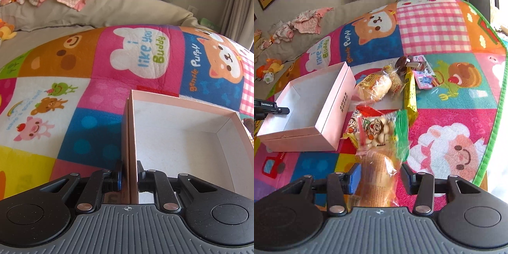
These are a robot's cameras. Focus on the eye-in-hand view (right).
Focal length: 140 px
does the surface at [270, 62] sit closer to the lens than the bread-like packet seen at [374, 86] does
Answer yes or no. No.
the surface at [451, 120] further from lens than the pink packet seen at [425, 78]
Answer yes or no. No.
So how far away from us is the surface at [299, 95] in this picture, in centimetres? Roughly 37.0 centimetres.
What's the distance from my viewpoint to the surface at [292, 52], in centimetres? Roughly 112.1 centimetres.
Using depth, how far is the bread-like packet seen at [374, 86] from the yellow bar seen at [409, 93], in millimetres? Roughly 64 millimetres.
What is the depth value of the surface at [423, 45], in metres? Roughly 0.345 metres.
